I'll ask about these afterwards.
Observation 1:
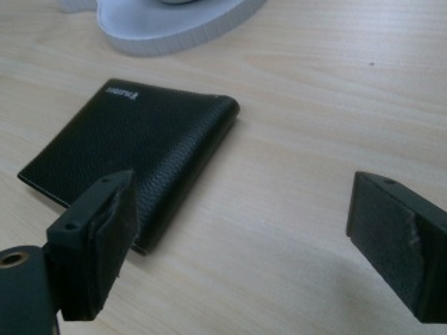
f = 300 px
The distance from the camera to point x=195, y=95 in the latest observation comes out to nineteen centimetres.
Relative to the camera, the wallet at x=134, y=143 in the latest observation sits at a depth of eighteen centimetres.
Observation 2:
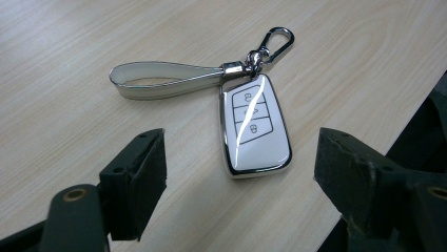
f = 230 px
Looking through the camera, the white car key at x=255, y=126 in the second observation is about fourteen centimetres away.
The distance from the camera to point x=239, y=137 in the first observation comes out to eighteen centimetres.
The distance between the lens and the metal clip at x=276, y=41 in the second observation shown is eighteen centimetres.
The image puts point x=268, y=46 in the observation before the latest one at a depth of twenty-two centimetres.
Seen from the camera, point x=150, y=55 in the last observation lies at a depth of seventeen centimetres.
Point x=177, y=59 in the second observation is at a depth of seventeen centimetres.
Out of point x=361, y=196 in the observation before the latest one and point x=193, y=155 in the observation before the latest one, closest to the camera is point x=361, y=196 in the observation before the latest one.
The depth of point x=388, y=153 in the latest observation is fifteen centimetres.
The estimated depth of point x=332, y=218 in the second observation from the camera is thirteen centimetres.
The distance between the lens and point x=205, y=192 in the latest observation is thirteen centimetres.
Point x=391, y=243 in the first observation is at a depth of eight centimetres.
